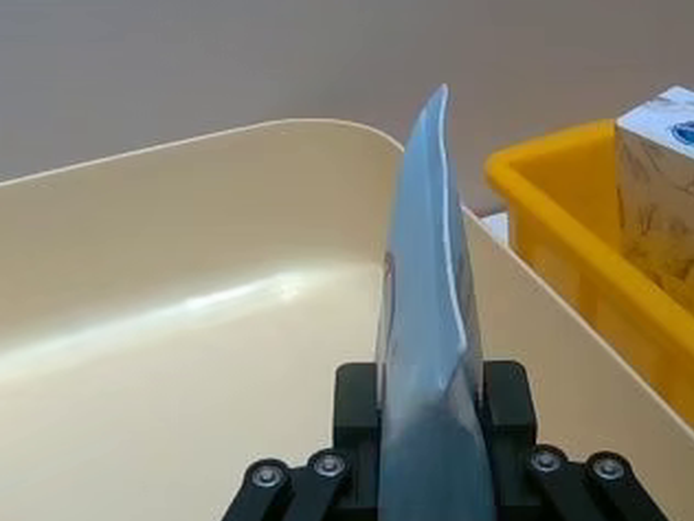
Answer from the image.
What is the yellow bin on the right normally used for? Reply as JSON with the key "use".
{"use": "holding or storing items"}
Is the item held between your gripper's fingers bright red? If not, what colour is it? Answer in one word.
Blue
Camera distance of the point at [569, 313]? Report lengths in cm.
25.7
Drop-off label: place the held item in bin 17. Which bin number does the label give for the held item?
The label says the held item goes in bin 17.
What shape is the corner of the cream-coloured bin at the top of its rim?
The corner of the cream-coloured bin is rounded.
